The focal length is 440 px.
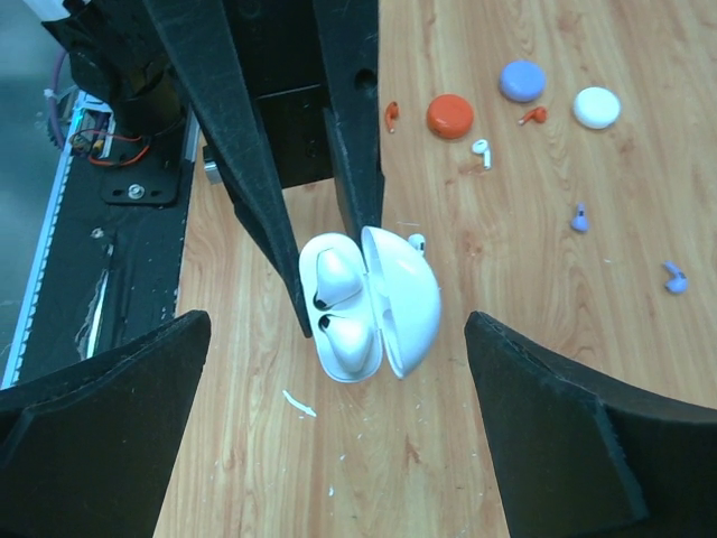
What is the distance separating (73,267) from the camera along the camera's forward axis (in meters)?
0.385

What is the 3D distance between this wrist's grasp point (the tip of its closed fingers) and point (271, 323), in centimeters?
24.7

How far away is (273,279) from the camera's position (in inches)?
15.67

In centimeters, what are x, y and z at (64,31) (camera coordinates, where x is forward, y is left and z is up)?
(30.7, 20.7, 16.7)

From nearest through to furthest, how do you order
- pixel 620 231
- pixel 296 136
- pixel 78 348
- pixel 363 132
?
pixel 363 132 → pixel 296 136 → pixel 78 348 → pixel 620 231

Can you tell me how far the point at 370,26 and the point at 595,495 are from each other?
137 millimetres

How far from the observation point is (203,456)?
0.343 meters

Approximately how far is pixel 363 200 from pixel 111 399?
0.096 metres

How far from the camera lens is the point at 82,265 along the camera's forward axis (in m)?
0.386

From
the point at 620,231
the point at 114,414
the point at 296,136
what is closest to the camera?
the point at 114,414

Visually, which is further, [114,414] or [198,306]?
[198,306]

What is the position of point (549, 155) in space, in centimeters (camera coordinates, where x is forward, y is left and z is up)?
(46.8, -21.0, 12.0)

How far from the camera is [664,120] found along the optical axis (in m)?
0.496

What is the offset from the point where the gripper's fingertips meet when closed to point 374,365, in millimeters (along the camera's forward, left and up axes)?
(-12, -13, -12)

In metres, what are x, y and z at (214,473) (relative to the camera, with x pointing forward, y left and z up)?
(0.339, 0.110, -0.163)

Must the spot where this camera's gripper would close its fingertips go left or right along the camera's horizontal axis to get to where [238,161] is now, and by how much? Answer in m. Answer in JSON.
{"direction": "left", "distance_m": 0.032}

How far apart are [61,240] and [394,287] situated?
388 millimetres

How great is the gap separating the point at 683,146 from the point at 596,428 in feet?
1.806

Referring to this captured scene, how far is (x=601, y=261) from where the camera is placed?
16.81 inches

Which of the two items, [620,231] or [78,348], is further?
[620,231]

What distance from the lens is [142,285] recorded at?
1.269ft

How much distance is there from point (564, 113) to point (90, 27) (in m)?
0.461

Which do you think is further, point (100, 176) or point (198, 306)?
point (100, 176)

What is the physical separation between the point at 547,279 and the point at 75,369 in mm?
405

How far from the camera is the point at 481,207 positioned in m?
0.439

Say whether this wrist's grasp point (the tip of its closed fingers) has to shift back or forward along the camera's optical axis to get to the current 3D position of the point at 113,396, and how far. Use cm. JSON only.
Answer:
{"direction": "back", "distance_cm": 6.0}

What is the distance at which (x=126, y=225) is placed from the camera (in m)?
0.403
